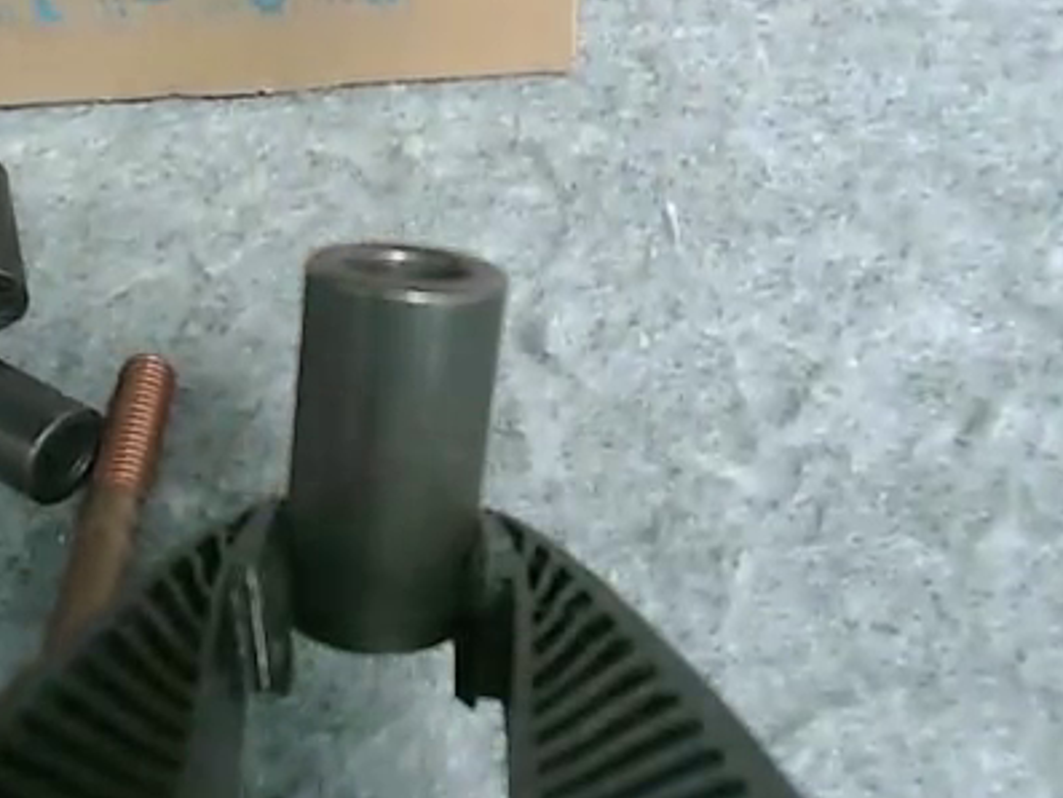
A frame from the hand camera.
Q1. Does the black sleeve at (397, 432) measure wider than 3 cm across?
A1. no

Q2. Guess the length of the black sleeve at (397, 432). Answer in a sentence.
A2. The length of the black sleeve at (397, 432) is about 3.8 cm.

Q3. What's the depth to the black sleeve at (397, 432)? Answer in a sentence.
A3. Looking through the camera, the black sleeve at (397, 432) is about 10.6 cm away.

